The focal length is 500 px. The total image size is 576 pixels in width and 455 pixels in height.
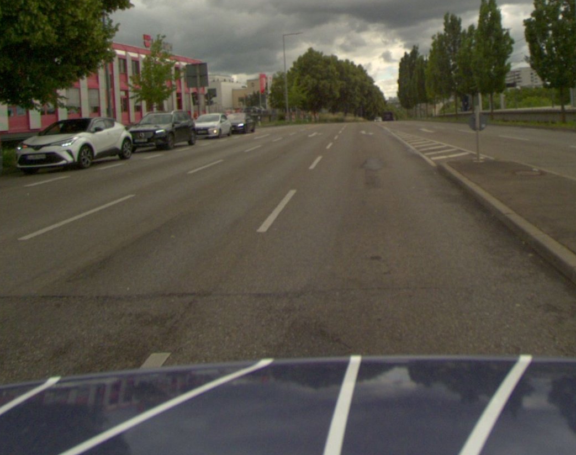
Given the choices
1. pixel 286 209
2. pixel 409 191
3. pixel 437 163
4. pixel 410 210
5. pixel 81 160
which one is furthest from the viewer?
pixel 81 160

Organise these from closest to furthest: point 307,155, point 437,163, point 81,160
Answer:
point 437,163, point 81,160, point 307,155

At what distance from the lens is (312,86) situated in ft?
233

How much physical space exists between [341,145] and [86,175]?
31.3 feet

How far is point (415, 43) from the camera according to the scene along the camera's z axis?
228ft

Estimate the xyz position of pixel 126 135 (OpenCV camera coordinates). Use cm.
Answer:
(-537, -318, 1781)

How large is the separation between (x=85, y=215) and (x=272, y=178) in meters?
4.22

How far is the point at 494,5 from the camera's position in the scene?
1277 inches

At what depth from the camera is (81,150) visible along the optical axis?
49.6 feet

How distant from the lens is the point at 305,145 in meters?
21.2

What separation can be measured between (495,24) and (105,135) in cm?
2835

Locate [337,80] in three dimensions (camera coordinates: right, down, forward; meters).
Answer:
(7.81, -22.10, 73.97)

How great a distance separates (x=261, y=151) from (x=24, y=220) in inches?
441

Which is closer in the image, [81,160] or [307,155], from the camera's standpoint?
[81,160]

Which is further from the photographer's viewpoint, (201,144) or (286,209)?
(201,144)

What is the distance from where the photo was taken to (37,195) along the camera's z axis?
1149 centimetres

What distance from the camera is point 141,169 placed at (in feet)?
49.8

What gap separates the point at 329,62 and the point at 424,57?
1851 cm

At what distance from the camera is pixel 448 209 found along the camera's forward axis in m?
7.53

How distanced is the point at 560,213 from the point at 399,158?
28.0ft

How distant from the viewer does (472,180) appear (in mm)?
9177

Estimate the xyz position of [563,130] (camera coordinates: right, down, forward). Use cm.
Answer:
(1263, -420, 2111)

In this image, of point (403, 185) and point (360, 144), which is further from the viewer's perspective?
point (360, 144)
